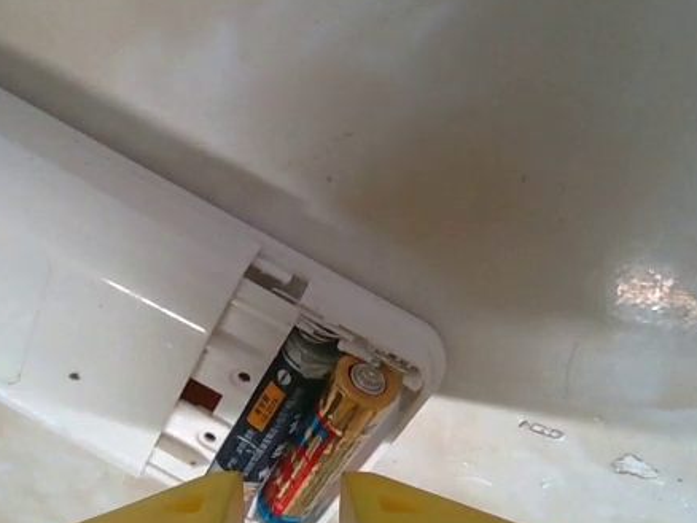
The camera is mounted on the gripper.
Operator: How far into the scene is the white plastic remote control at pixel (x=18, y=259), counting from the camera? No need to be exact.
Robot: Depth: 0.09 m.
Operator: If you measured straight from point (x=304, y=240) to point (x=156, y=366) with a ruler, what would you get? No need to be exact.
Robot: About 0.03 m apart.
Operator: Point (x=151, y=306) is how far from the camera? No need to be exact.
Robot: Close to 0.09 m.
